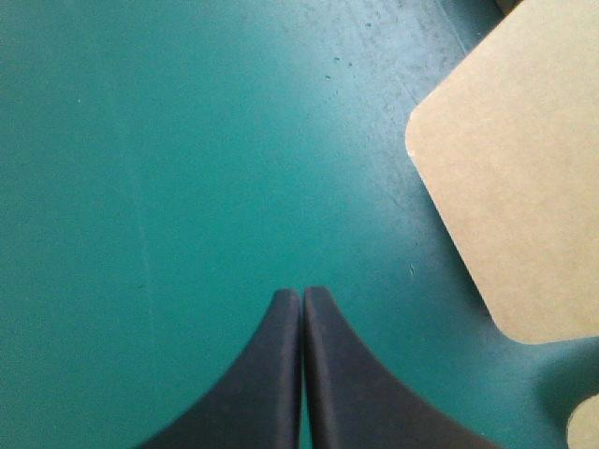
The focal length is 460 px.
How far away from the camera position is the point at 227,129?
1.079 ft

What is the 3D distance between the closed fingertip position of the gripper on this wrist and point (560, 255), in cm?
12.5

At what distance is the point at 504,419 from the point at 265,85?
0.254m

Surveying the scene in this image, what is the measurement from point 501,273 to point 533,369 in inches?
3.71

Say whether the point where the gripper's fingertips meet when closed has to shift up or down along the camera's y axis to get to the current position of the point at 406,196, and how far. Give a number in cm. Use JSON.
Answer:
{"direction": "up", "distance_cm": 3.4}

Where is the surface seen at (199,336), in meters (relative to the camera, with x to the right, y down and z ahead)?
(-0.066, 0.093, 0.320)

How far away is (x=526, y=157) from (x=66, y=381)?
0.341 metres

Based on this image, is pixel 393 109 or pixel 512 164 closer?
pixel 512 164

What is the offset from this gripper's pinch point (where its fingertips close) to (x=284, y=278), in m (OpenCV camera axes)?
(-0.009, 0.020, 0.186)

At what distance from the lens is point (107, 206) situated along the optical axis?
35.0 cm

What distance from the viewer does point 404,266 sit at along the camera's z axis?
0.285 m

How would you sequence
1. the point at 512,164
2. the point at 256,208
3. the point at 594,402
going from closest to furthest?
1. the point at 512,164
2. the point at 594,402
3. the point at 256,208

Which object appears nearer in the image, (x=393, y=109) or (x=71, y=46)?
(x=393, y=109)

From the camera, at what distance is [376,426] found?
0.204ft

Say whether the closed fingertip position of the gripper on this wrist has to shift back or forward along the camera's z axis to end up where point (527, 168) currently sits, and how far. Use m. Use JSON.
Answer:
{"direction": "forward", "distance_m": 0.068}

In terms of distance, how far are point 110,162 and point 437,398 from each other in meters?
0.278

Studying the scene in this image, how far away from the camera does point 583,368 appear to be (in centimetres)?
25.3

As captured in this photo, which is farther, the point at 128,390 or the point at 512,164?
the point at 128,390

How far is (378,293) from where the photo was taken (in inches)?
11.34

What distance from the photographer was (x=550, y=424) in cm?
25.5

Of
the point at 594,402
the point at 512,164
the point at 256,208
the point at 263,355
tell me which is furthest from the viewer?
the point at 256,208

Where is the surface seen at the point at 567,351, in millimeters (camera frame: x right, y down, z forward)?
(149, 82, 256)

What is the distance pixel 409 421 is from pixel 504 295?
6.33 inches

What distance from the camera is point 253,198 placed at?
1.043ft

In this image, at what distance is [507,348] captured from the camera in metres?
0.264

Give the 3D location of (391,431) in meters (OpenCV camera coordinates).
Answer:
(0.012, 0.030, 0.061)

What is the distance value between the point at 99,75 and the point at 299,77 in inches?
6.39
